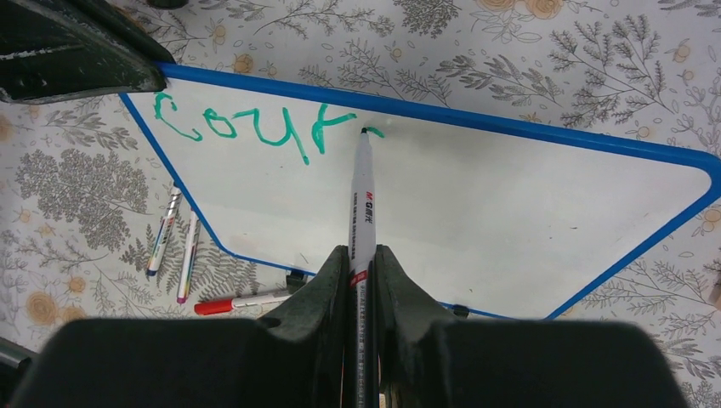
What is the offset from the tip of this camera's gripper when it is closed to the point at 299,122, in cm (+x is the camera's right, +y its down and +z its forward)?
(-3.2, -6.1, 3.5)

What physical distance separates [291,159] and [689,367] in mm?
399

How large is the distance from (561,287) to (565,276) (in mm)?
17

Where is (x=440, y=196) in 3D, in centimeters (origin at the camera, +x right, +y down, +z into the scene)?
(4.3, -0.6, 20.7)

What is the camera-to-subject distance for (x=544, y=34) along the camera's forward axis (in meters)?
0.313

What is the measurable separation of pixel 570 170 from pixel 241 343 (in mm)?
175

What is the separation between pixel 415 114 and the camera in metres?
0.164

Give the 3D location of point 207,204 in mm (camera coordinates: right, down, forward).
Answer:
(-120, -3, 281)

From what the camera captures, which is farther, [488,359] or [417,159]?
[417,159]

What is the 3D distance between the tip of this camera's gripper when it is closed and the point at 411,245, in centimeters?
11.2

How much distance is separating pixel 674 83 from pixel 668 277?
0.551ft

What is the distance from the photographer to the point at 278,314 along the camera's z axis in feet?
0.267

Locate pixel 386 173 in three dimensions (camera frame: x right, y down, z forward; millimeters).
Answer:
(12, -19, 202)

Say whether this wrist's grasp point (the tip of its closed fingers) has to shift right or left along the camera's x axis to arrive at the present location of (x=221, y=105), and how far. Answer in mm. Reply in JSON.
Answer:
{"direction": "left", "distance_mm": 73}

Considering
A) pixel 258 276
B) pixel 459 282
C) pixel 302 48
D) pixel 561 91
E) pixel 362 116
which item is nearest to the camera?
pixel 362 116

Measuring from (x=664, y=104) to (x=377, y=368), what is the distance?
0.354 m

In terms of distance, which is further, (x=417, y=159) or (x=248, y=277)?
(x=248, y=277)

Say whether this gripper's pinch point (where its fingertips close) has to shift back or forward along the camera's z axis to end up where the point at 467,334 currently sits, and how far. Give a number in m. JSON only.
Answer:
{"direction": "back", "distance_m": 0.116}

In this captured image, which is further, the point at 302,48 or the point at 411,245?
the point at 302,48

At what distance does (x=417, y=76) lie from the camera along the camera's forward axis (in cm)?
33.0

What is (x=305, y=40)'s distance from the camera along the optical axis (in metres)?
0.339

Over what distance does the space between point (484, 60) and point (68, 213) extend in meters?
0.452

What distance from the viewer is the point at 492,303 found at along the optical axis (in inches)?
11.87

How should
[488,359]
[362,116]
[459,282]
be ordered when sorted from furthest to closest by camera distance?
[459,282] > [362,116] > [488,359]

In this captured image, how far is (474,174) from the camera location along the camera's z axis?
0.611 ft

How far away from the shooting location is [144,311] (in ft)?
1.299

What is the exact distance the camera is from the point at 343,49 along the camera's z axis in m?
0.335
